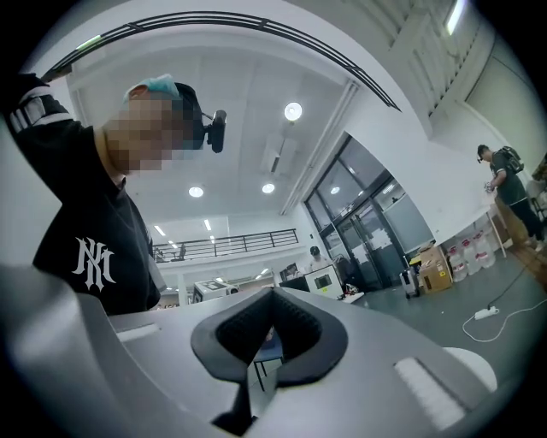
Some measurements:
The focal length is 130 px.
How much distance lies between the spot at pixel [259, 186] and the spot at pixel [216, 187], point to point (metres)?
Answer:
Around 1.915 metres.
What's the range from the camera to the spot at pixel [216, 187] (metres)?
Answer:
Around 5.281 metres.
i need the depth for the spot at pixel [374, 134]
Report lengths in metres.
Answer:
Around 2.419 metres.
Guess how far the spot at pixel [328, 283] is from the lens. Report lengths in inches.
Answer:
Around 58.3 inches.
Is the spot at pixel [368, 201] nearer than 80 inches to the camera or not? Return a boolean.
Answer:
False
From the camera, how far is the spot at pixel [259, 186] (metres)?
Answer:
Around 5.799 metres.
